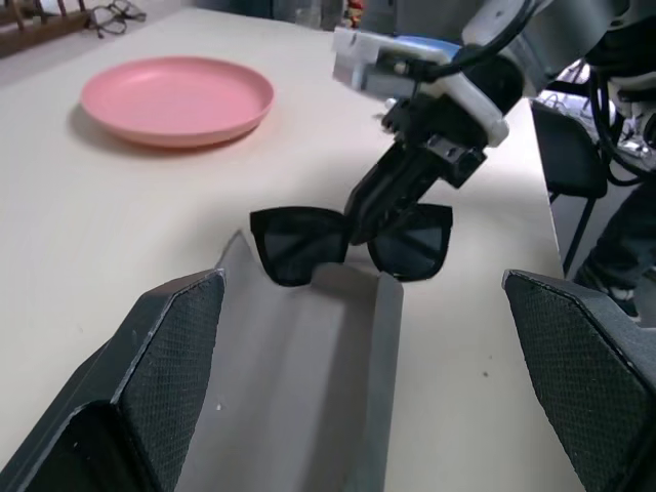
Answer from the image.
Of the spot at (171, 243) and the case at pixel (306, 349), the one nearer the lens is the case at pixel (306, 349).
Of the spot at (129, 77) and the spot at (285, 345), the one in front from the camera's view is the spot at (285, 345).
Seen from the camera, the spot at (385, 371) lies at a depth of 8.2 inches.
